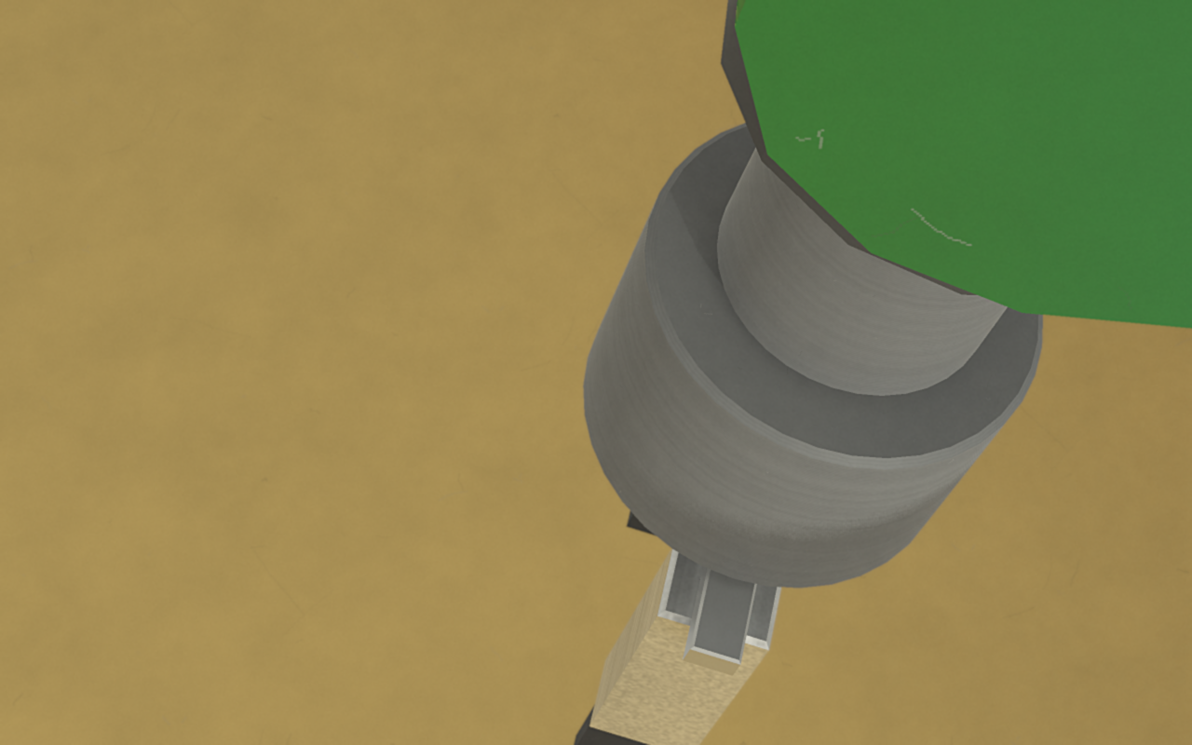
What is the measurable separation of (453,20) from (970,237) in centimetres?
155.6

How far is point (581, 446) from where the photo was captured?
1586 millimetres

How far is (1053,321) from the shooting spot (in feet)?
5.377

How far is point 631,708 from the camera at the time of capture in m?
0.438

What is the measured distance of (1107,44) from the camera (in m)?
0.246

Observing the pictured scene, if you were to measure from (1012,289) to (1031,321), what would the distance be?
0.104 meters

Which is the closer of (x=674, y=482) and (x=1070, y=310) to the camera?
(x=1070, y=310)

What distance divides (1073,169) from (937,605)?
50.22 inches

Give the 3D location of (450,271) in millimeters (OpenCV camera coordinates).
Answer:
(-106, -73, 1669)

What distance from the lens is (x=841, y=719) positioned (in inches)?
57.92

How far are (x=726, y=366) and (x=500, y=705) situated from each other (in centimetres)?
113.6

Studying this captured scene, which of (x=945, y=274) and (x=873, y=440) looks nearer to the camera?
(x=945, y=274)

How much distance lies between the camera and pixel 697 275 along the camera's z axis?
37.4 cm

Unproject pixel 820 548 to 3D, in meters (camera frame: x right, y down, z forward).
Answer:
(0.038, 0.030, 0.390)

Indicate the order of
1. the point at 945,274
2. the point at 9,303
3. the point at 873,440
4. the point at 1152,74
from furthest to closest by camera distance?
the point at 9,303, the point at 873,440, the point at 945,274, the point at 1152,74

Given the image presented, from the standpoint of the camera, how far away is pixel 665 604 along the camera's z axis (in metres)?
0.405

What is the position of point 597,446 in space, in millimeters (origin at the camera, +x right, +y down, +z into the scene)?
(0, 13, 406)

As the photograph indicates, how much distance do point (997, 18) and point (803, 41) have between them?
0.021m

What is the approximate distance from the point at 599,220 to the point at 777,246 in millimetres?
1345

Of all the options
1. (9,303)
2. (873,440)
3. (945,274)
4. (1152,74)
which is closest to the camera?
(1152,74)

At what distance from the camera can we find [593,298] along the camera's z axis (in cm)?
165.4

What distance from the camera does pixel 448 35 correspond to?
1793mm

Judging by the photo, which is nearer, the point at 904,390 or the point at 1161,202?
the point at 1161,202
